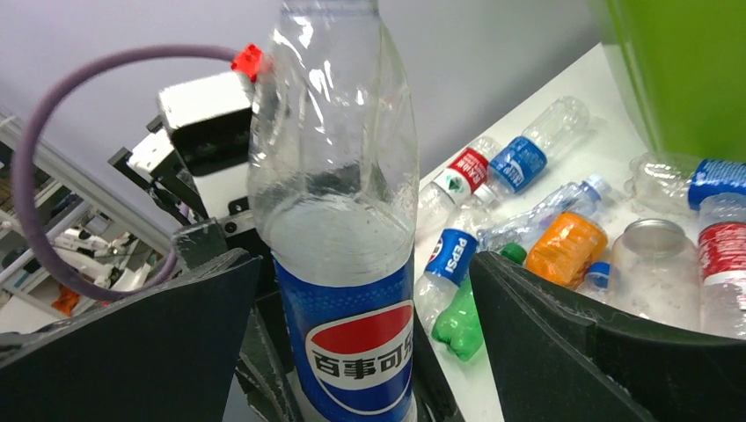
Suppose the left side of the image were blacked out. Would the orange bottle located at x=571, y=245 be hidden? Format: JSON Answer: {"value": "no"}
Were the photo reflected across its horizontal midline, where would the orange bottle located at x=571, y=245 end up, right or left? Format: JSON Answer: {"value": "right"}
